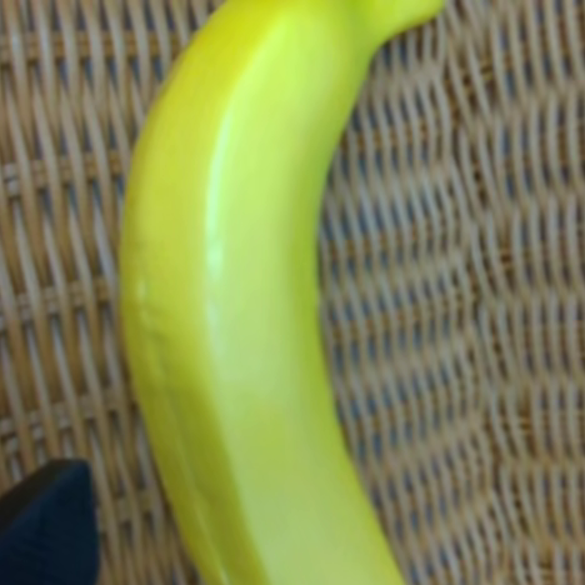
For a straight-on approach to the banana at pixel (248, 118), shift the end effector 19 millimetres left and 54 millimetres up.
The horizontal offset in the image from the tool tip to the tan basket at pixel (520, 243) is 44 millimetres right.
To be aimed dead at the tan basket at pixel (520, 243), I should move in my camera view up.
Along the camera's viewing axis, the banana at pixel (248, 118) is 131 millimetres out.
